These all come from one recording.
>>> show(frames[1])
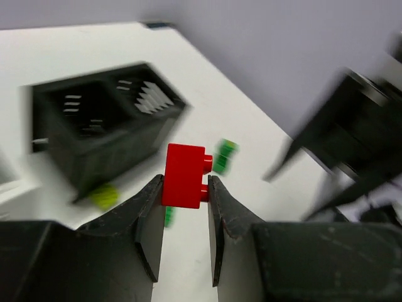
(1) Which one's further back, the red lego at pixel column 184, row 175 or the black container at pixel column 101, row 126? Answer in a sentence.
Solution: I think the black container.
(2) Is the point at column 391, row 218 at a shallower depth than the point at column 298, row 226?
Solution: no
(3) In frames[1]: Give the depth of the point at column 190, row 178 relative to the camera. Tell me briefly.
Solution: Estimated at 12.9 cm.
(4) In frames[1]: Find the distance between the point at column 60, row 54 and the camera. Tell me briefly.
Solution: 50.2 cm.
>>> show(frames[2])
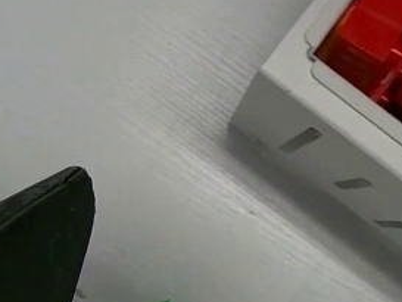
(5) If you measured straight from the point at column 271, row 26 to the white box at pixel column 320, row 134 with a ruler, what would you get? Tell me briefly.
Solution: Straight line: 13.4 cm.
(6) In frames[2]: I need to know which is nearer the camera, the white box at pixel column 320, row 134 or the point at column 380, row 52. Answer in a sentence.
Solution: It's the point at column 380, row 52.
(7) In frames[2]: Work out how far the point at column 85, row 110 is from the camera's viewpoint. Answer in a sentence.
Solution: Its depth is about 33.2 cm.
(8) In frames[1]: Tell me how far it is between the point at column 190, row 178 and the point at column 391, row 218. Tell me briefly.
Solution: Somewhere around 49.2 cm.
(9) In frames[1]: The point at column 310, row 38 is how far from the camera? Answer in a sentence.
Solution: It's 65.7 cm away.
